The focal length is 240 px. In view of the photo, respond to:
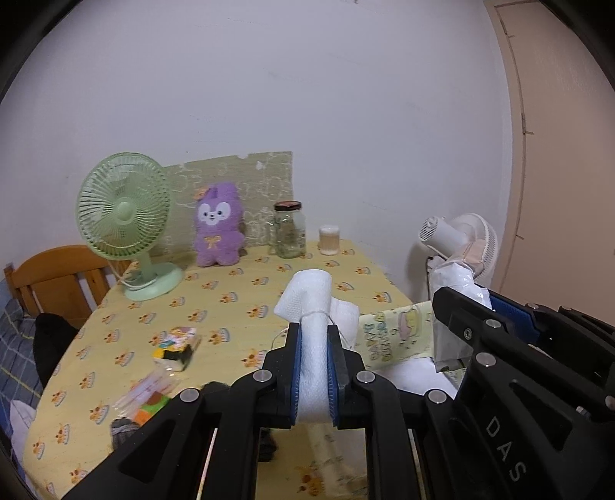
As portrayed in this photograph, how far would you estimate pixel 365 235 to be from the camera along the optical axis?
2.536 ft

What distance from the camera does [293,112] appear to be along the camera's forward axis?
0.56 metres

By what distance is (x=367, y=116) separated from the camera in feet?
1.98

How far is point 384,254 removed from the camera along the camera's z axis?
823mm

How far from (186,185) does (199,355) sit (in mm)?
495

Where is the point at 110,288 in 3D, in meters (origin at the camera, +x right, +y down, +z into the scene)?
(-0.709, 0.068, 0.615)

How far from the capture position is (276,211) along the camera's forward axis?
57.8 centimetres

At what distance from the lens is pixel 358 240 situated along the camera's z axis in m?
0.78

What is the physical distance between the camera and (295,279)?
0.14 m

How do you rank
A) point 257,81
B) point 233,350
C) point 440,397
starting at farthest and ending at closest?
point 257,81 > point 233,350 > point 440,397

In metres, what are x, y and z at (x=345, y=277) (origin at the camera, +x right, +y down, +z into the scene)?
(0.076, 0.018, 0.514)

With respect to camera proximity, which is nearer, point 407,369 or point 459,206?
point 407,369

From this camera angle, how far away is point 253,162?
1.975 ft

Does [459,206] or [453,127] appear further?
[459,206]

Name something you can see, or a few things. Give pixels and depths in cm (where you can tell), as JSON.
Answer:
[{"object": "yellow tablecloth", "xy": [231, 292], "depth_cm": 46.8}, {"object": "glass jar", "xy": [290, 230]}, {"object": "rolled white cloth", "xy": [309, 296], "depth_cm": 12.3}, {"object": "small container", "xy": [329, 240], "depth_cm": 61.9}, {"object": "green desk fan", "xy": [127, 219], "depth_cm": 33.4}, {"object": "purple plush toy", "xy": [219, 225], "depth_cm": 55.7}]

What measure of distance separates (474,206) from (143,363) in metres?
1.20

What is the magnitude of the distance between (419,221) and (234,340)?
75.0 cm

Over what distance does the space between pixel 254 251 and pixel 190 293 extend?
0.800 ft
